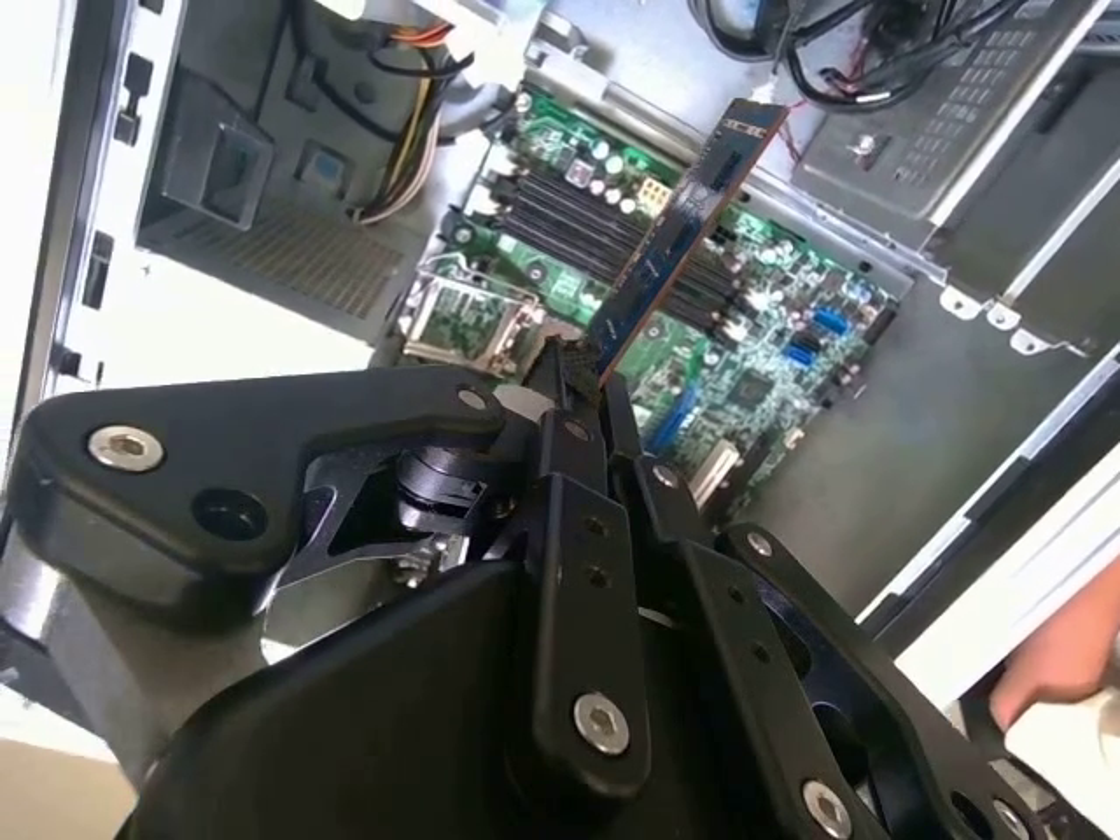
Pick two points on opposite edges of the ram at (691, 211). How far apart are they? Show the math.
Physical size: about 6.4 cm
Edge pixels: (596, 357), (762, 104)
Apparent size = sqrt((762 - 596)^2 + (357 - 104)^2) = 303 px
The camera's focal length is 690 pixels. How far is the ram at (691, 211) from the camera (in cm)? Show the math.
Distance = focal length * physical size / apparent size = 690 * 6.4 / 303 = 14.6 cm
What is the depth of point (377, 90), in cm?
33.8
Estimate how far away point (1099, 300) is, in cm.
25.8
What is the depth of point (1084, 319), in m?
0.26
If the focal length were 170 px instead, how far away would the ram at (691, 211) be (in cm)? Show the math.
Distance = focal length * physical size / apparent size = 170 * 6.4 / 303 = 3.6 cm
